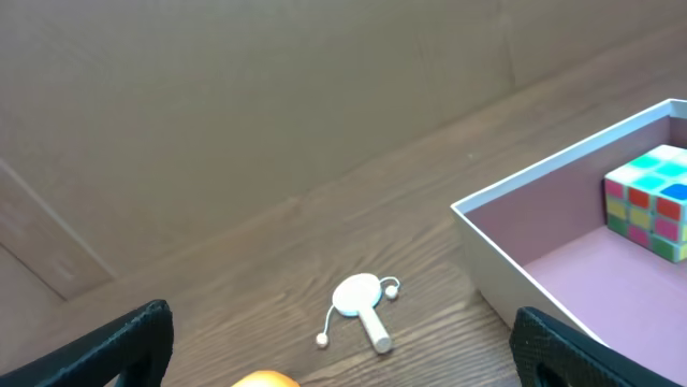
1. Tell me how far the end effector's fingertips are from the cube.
I'd put it at 26.8 cm.
